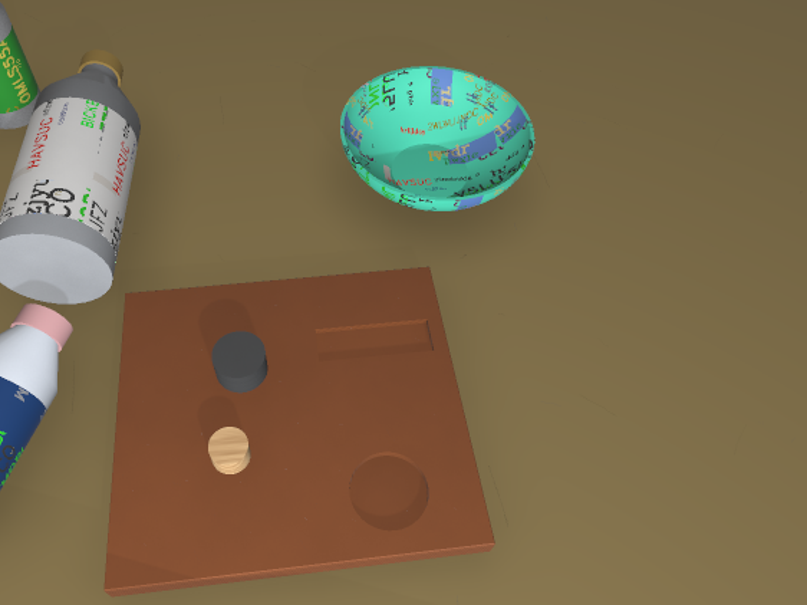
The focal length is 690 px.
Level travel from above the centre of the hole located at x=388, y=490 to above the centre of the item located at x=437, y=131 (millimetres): 242 mm
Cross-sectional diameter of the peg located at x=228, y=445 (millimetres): 21 mm
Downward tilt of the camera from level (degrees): 56°
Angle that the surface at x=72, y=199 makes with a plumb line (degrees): 61°
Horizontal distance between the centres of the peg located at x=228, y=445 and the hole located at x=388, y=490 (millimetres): 84 mm
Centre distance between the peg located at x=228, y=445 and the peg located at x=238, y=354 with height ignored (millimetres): 51 mm
